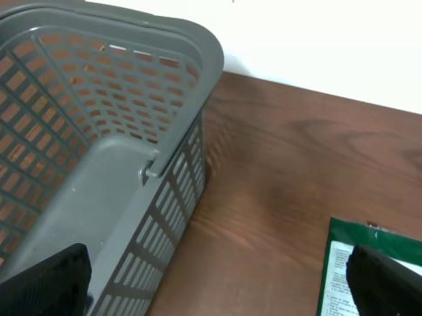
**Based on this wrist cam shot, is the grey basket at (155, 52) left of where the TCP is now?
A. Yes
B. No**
A

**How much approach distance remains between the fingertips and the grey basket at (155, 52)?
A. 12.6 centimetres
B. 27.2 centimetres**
B

